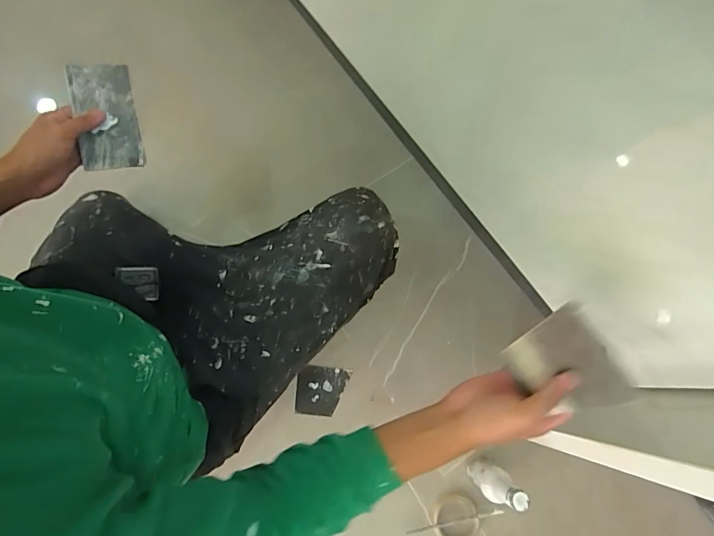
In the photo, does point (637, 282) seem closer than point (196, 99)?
Yes

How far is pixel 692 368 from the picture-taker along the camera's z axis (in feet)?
1.50

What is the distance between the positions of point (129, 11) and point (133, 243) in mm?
819

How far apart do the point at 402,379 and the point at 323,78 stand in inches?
29.46

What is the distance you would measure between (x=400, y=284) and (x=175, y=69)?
2.680ft

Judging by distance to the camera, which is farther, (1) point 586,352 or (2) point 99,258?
(2) point 99,258

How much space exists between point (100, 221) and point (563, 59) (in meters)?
0.74

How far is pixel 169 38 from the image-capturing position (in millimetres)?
1103

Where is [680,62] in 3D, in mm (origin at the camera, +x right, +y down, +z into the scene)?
(240, -153, 305)

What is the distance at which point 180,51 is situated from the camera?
1.09m

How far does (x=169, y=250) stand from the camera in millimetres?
665

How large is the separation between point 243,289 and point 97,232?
0.33 meters

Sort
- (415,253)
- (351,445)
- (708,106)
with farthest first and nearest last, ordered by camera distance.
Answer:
(415,253), (351,445), (708,106)

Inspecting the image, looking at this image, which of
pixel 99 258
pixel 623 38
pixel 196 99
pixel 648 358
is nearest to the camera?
pixel 623 38

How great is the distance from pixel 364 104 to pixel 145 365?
735 millimetres

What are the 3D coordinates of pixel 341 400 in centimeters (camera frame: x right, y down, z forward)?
(-3.2, 27.9, 86.4)

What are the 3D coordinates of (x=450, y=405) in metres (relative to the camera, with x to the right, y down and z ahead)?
(0.102, 0.150, 0.450)

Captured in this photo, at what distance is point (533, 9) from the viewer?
38.5 centimetres

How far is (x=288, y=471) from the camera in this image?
436mm

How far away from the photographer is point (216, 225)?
0.93 m

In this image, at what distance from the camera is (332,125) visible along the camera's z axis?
3.197ft

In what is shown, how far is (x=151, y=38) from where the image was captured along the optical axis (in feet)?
3.62

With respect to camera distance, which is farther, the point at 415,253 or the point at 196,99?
the point at 196,99
